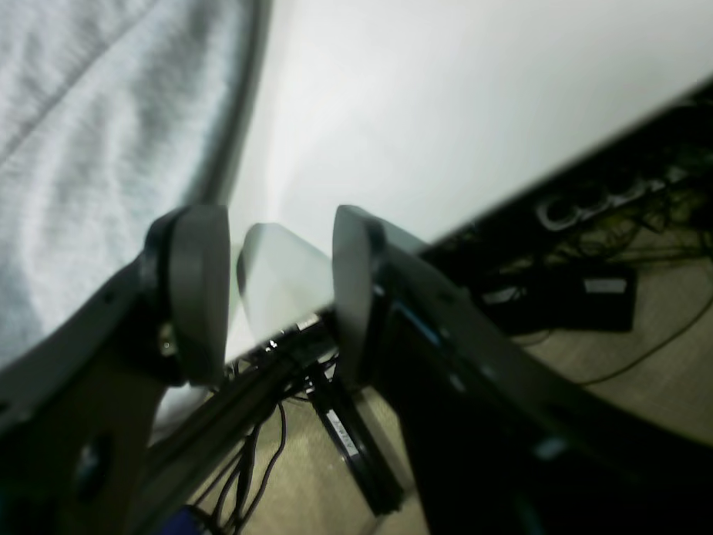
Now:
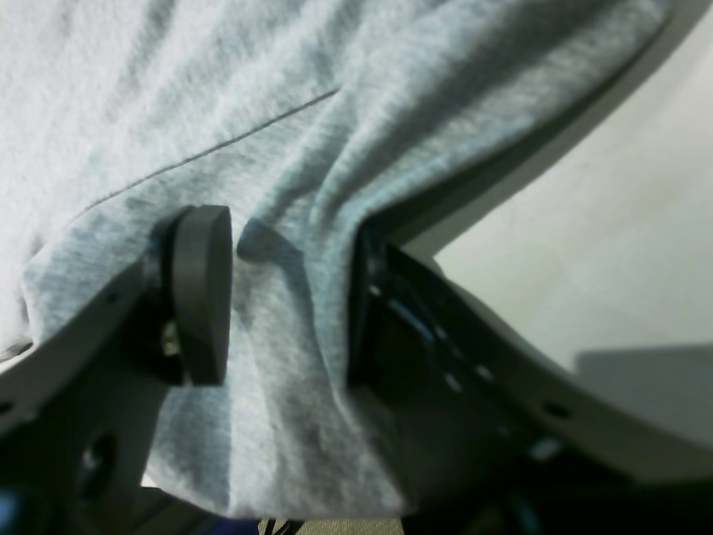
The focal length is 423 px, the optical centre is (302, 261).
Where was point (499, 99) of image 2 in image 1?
[202, 125]
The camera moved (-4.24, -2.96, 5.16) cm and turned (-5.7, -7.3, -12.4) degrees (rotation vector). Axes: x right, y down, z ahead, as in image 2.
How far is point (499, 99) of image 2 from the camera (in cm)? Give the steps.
Match in image 1: (202, 125)
Lens distortion: small
With the camera's turn undone = (202, 125) rotated by (5.7, 7.3, 12.4) degrees = (291, 67)
Parallax in x = 291 - 499 = -208 px
Pixels from centre = 291 - 302 = -11 px
Depth = (focal length * move right - pixels from centre * move ahead) / parallax = (423 * (-4.24) - (-11) * 5.16) / (-208) = (-1793.52 - (-56.76)) / (-208) = -1736.76 / (-208) = 8.3 cm
